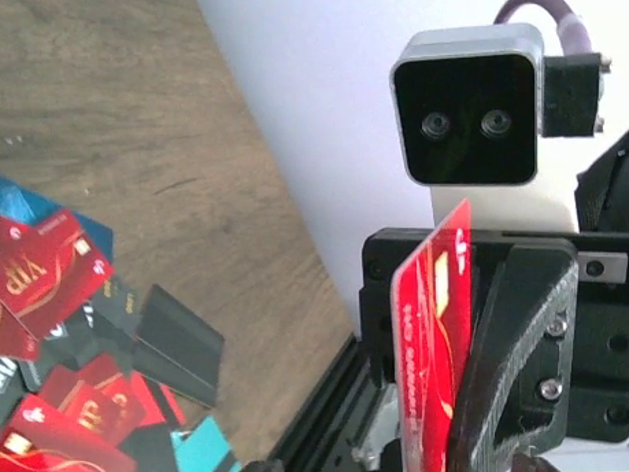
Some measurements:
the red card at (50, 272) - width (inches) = 2.1
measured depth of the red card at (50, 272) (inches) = 13.3
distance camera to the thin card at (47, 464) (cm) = 30.2
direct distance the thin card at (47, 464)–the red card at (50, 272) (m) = 0.118
